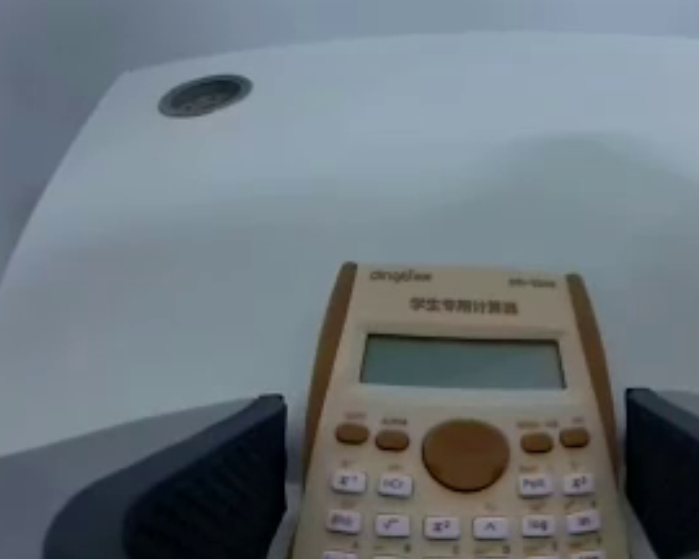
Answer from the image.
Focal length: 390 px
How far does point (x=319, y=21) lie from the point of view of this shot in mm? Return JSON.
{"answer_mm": 426}
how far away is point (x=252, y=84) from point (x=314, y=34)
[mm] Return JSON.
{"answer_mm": 213}
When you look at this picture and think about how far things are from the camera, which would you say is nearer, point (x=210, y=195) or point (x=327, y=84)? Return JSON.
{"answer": "point (x=210, y=195)"}
